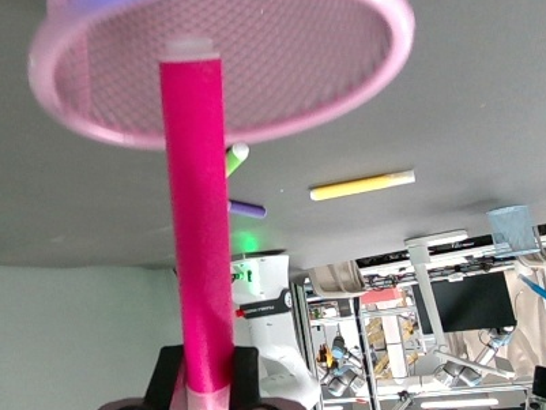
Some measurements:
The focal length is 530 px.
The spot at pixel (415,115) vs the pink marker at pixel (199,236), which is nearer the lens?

the pink marker at pixel (199,236)

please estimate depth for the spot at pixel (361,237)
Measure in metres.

1.267 metres

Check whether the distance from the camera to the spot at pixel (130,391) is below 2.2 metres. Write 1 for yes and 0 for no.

1

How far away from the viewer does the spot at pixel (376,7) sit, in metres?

0.107 metres

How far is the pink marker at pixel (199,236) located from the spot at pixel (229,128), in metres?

0.049 metres

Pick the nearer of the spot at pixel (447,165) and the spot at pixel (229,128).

the spot at pixel (229,128)

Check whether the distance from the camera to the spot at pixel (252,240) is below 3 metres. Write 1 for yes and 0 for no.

1

